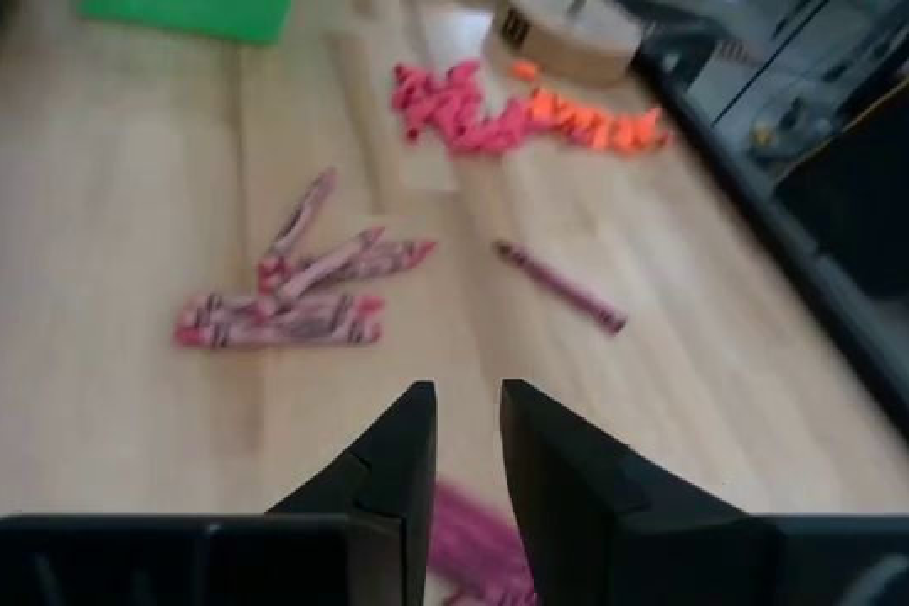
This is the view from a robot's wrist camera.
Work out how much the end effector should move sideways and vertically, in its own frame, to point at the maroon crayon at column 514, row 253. Right: 44 millimeters, down: 31 millimeters.
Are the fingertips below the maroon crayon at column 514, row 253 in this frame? Yes.
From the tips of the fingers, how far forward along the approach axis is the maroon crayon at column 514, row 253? 228 millimeters.
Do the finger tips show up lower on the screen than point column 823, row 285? Yes.
